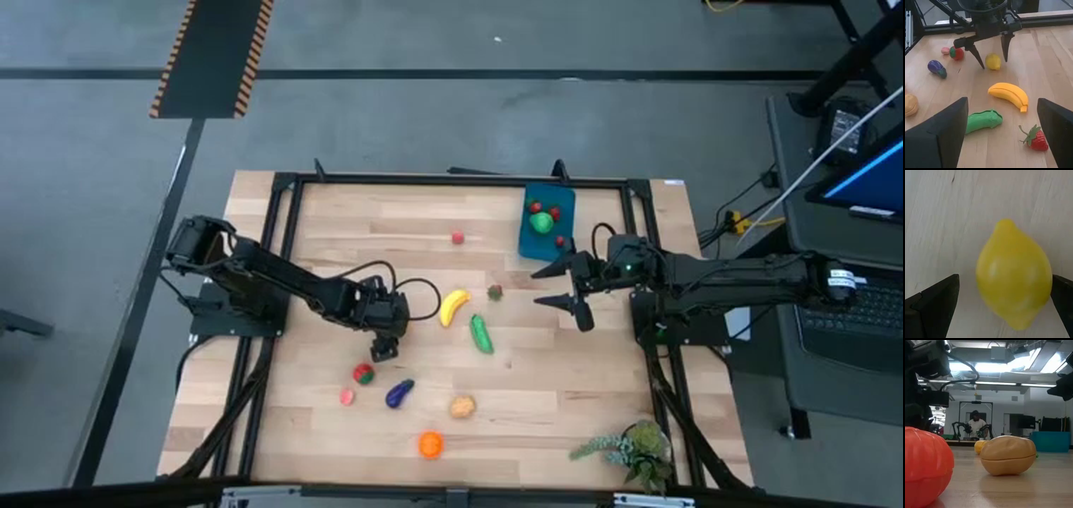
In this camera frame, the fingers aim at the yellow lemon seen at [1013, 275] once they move up.
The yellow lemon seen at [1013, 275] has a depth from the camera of 8 cm.
